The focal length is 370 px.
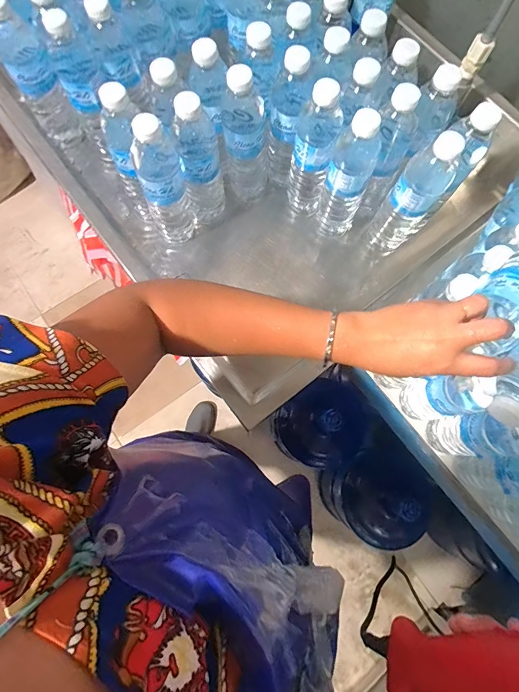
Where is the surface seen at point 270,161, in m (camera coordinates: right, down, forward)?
(0.019, -0.307, 0.610)

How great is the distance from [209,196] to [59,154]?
0.30 m

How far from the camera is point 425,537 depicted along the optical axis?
130.6cm

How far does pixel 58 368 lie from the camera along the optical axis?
0.24 m

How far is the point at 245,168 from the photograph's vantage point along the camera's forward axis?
608mm

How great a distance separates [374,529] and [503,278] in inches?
33.63

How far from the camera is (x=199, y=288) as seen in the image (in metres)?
0.36

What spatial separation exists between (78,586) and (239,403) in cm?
36.7

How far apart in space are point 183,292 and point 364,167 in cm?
30.2

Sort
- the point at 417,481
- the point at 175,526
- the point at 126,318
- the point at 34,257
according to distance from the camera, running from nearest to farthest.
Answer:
the point at 175,526
the point at 126,318
the point at 417,481
the point at 34,257

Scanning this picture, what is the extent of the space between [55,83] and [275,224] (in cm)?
39.8

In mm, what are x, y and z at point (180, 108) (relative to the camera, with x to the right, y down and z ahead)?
(-97, -291, 448)

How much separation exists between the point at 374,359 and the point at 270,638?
0.23m

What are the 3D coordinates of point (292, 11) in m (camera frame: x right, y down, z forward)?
(0.043, -0.437, 0.478)

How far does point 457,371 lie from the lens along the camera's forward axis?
0.33m

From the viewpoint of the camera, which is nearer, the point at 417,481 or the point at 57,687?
the point at 57,687

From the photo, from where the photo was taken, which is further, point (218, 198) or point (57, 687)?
point (218, 198)

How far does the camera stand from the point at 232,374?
21.80 inches

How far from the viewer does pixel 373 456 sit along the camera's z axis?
3.330ft

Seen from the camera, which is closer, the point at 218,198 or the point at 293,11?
the point at 293,11

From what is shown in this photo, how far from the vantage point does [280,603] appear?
0.24 meters

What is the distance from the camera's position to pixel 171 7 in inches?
22.00

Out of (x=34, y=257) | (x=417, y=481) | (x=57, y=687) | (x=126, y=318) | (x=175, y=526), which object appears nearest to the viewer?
(x=57, y=687)
